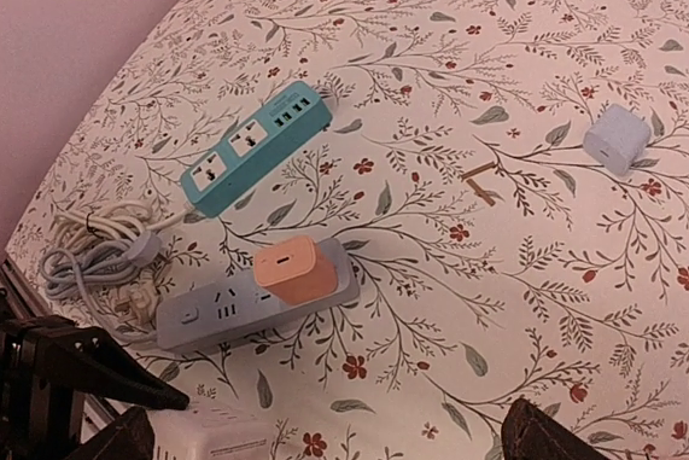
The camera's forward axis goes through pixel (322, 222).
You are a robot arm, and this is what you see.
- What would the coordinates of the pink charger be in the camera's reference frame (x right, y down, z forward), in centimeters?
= (-1.8, 2.9, 25.1)
